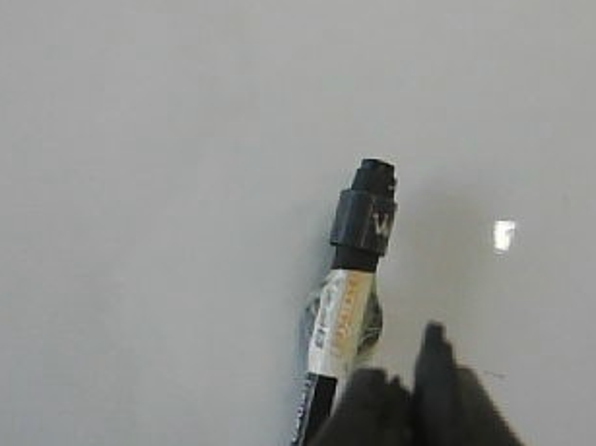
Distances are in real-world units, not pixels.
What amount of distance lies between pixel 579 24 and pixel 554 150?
0.174ft

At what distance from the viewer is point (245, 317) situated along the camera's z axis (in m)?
0.371

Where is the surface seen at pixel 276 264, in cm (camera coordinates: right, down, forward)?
(-0.8, 1.6, 37.2)

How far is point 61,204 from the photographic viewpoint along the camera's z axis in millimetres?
389

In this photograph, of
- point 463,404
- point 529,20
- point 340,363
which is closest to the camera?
point 463,404

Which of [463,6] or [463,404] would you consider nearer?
[463,404]

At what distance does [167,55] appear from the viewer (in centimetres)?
39.2

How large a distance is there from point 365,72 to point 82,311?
144mm

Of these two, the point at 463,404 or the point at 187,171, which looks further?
the point at 187,171

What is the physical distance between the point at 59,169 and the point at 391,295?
14.0 cm

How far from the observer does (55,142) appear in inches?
15.48

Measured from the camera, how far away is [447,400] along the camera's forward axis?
0.106m

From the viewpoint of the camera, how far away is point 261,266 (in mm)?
373

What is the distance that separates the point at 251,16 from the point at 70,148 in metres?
0.089

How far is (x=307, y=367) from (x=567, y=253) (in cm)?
10.8

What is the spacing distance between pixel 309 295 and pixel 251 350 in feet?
0.102

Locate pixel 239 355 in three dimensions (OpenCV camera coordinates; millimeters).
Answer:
(-22, 51, 370)

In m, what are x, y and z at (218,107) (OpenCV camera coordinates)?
(-0.031, -0.046, 0.386)

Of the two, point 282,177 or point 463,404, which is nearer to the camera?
point 463,404

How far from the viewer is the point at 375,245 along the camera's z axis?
339mm

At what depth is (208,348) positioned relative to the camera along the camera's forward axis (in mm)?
372

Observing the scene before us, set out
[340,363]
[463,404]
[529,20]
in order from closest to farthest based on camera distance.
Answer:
[463,404] → [340,363] → [529,20]

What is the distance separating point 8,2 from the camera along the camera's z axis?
15.97 inches
